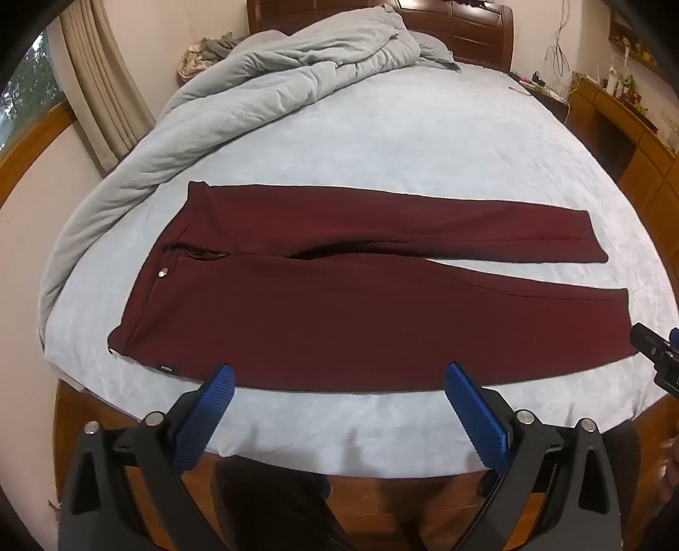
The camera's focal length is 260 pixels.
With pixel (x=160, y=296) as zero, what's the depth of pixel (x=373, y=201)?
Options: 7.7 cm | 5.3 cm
7.7 cm
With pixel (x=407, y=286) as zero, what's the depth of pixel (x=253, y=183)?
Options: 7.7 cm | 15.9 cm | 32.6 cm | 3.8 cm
15.9 cm
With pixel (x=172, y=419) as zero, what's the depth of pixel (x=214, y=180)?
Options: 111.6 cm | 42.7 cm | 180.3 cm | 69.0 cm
42.7 cm
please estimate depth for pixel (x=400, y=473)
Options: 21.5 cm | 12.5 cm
21.5 cm
